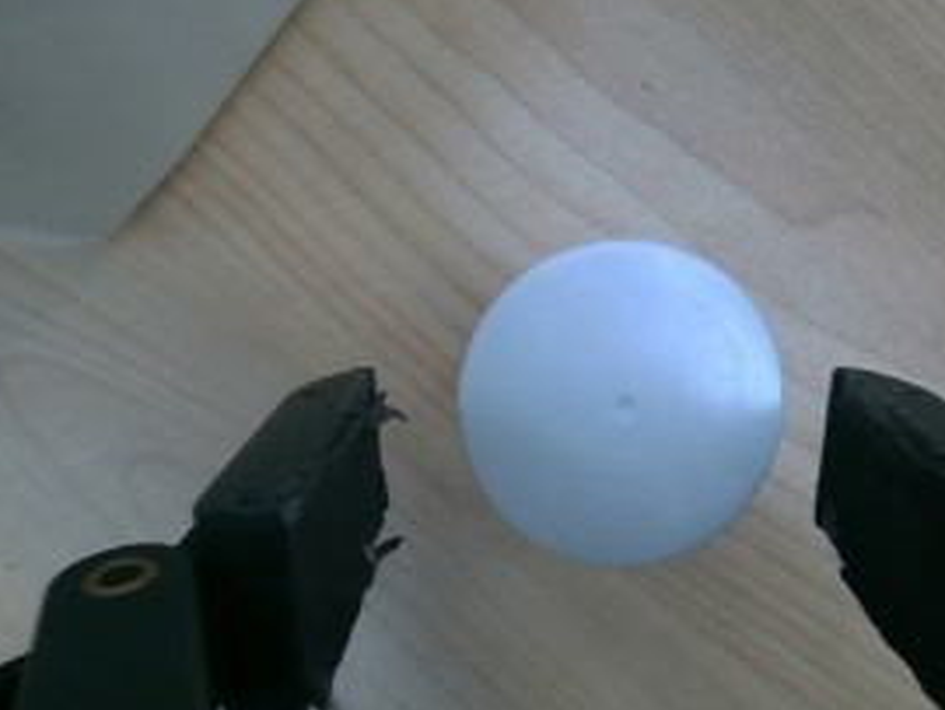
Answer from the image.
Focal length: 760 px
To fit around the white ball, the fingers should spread 4 centimetres.
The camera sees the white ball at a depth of 9 centimetres.
